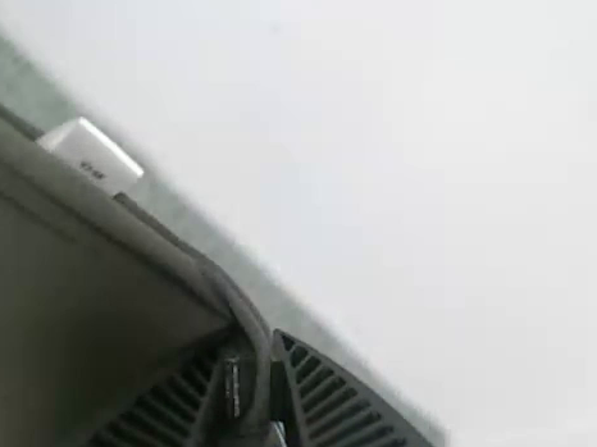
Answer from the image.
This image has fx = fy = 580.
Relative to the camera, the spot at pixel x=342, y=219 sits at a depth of 402 mm.
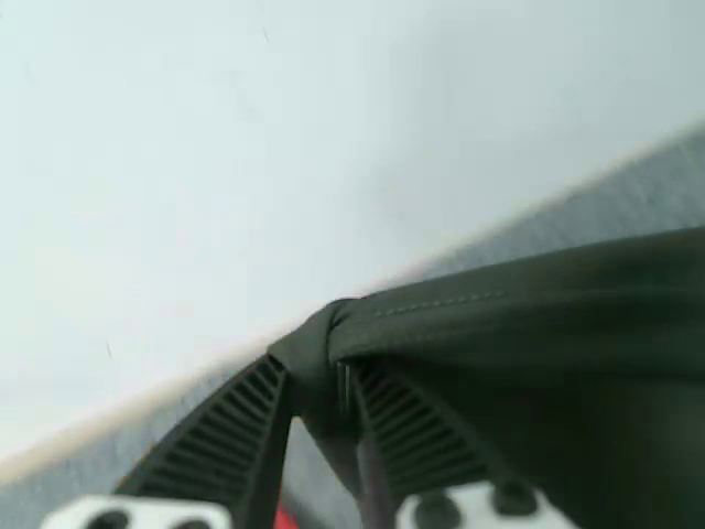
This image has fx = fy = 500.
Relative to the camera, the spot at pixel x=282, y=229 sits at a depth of 336 mm.
